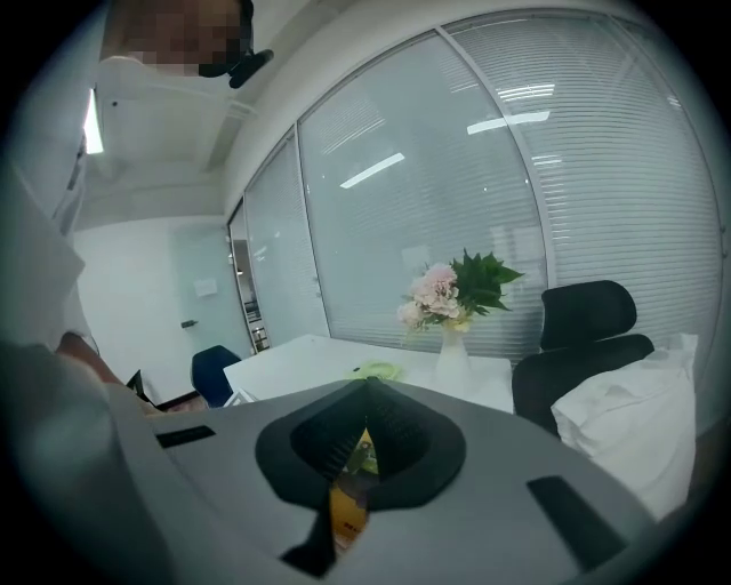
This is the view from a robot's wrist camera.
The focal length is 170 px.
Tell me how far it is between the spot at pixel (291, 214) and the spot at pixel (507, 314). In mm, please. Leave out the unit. 1294
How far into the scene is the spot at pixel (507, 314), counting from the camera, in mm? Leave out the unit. 490
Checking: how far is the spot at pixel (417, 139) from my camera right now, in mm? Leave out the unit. 539
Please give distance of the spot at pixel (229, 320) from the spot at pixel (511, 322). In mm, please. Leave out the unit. 2877
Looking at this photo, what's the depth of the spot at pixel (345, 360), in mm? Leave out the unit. 717
